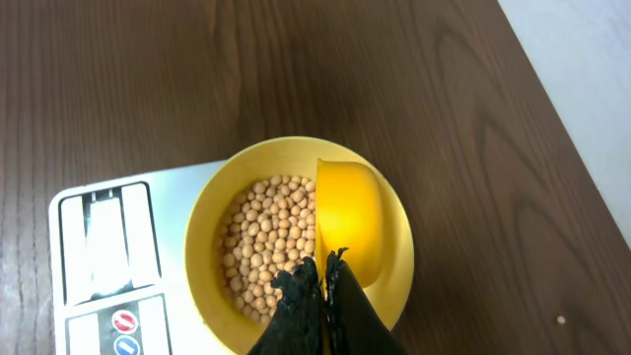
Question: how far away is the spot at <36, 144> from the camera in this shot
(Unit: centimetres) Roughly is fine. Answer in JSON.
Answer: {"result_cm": 22}

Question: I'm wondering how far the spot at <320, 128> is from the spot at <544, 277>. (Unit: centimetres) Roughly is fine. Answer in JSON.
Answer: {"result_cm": 25}

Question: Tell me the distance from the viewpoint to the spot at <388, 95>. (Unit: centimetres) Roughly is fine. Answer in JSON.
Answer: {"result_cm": 31}

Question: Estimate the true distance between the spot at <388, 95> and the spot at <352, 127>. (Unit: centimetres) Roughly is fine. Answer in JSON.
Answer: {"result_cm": 6}

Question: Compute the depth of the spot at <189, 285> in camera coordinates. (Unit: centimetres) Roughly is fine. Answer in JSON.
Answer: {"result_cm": 15}

